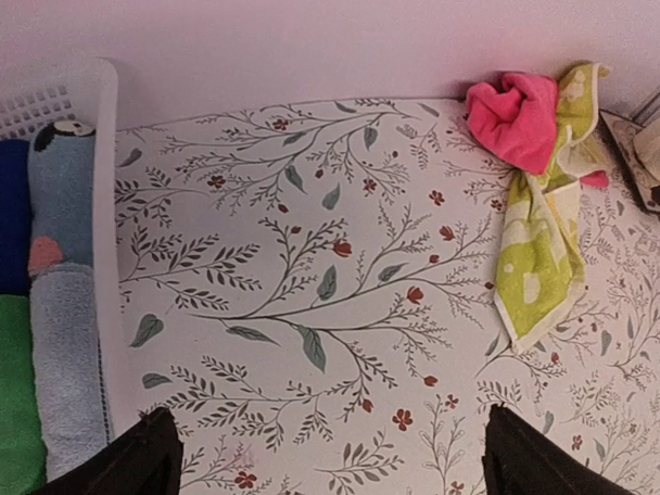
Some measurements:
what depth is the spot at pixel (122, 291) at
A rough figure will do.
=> ~26 cm
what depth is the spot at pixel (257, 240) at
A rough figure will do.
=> ~30 cm
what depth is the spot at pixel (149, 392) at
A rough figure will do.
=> ~24 cm
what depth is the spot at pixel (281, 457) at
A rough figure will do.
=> ~24 cm
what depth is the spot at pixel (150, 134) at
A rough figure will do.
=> ~33 cm
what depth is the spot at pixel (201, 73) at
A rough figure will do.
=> ~30 cm
